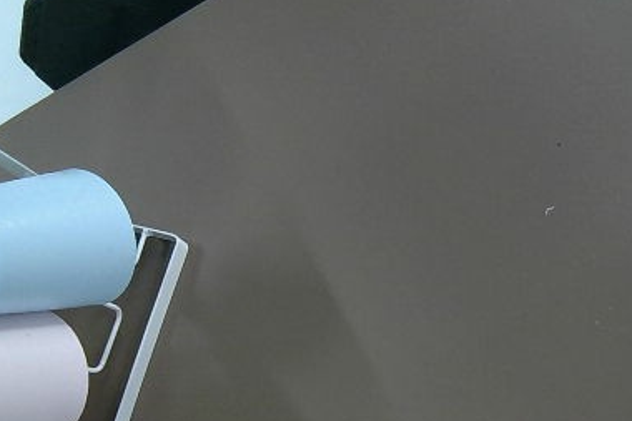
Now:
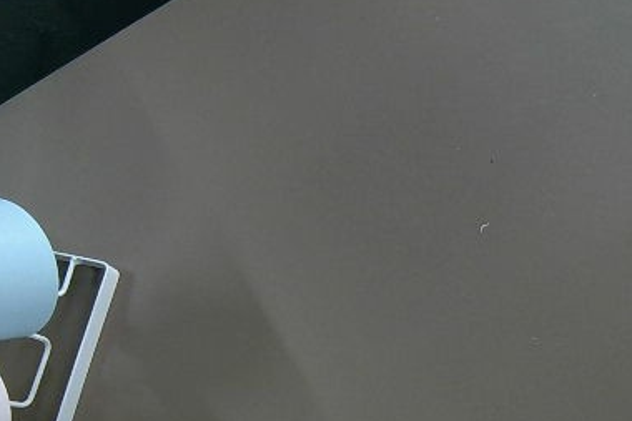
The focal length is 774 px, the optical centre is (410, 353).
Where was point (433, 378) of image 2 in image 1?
[494, 359]
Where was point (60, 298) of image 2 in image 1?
[135, 269]
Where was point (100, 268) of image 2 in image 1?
[170, 241]
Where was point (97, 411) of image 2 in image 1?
[164, 380]
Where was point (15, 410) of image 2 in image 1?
[91, 375]
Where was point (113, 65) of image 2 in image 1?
[187, 41]
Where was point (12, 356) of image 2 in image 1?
[87, 324]
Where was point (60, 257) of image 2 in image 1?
[135, 228]
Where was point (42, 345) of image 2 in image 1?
[114, 314]
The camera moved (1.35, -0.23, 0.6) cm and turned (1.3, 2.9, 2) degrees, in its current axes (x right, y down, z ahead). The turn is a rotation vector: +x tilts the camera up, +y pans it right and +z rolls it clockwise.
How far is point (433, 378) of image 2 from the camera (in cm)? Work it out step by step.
In image 1: (494, 359)
Lens distortion: small
With the camera's turn undone = (494, 359) rotated by (-1.3, -2.9, -2) degrees = (455, 374)
Parallax in x = 455 - 433 = 22 px
Pixels from centre = 455 - 410 = 45 px
Depth = (focal length * move right - pixels from centre * move ahead) / parallax = (774 * 1.35 - 45 * 0.6) / 22 = (1044.9 - 27) / 22 = 1017.9 / 22 = 46.3 cm
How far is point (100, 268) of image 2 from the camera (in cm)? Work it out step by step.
In image 1: (170, 241)
Lens distortion: small
With the camera's turn undone = (170, 241) rotated by (-1.3, -2.9, -2) degrees = (124, 266)
Parallax in x = 124 - 100 = 24 px
Pixels from centre = 124 - 410 = -286 px
Depth = (focal length * move right - pixels from centre * move ahead) / parallax = (774 * 1.35 - (-286) * 0.6) / 24 = (1044.9 - (-171.6)) / 24 = 1216.5 / 24 = 50.7 cm
